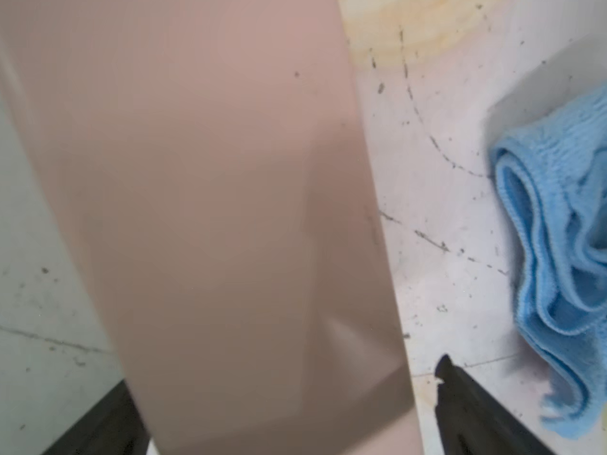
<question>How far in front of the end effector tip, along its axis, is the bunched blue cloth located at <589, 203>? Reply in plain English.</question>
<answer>The remaining forward travel before the fingers are even with the bunched blue cloth located at <589, 203> is 5.3 cm.</answer>
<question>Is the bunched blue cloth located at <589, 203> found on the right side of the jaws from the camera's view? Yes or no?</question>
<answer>yes</answer>
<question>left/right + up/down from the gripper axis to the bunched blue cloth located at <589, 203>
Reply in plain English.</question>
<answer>The alignment correction needed for the bunched blue cloth located at <589, 203> in the gripper's own frame is 11.7 cm right and 3.1 cm up.</answer>
